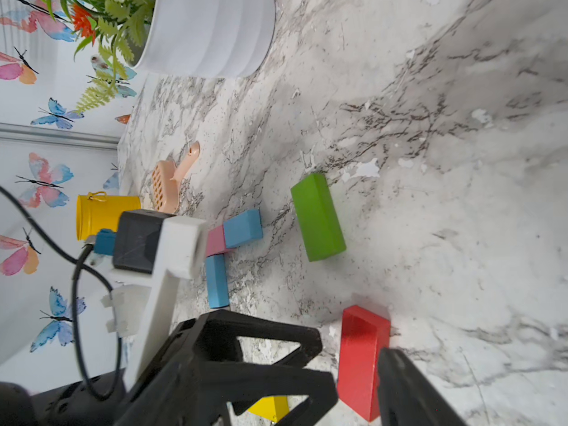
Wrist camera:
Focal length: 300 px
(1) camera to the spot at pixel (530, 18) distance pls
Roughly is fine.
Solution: 14 centimetres
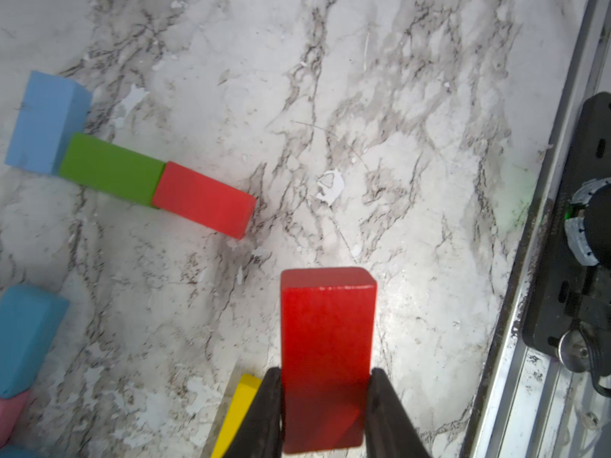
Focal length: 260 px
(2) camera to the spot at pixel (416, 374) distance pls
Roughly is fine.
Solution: 19 centimetres
